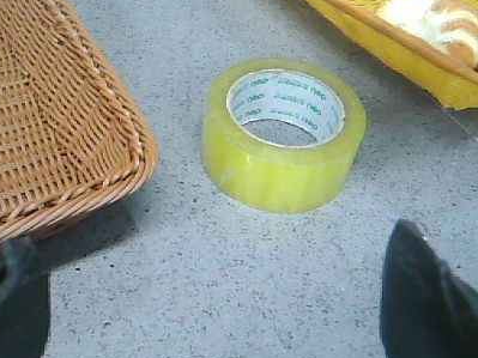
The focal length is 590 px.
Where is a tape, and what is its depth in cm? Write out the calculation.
Pixel: (273, 176)
Endpoints: (206, 110), (353, 159)
Size in the image = √((353 - 206)² + (159 - 110)²) = 155 px
Real size ≈ 10.1 cm
Depth = focal length × real size / size in the image = 590 × 10.1 / 155 = 38.4 cm
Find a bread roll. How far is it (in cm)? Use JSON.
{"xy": [443, 20], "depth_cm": 47.9}
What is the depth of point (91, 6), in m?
0.54
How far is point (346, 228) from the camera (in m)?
0.39
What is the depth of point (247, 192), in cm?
39.0
